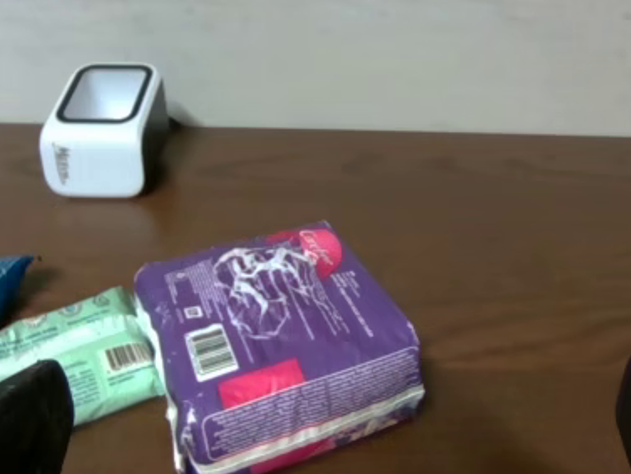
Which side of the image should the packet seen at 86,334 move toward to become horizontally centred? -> Right
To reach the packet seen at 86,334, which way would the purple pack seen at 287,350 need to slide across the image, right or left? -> Left
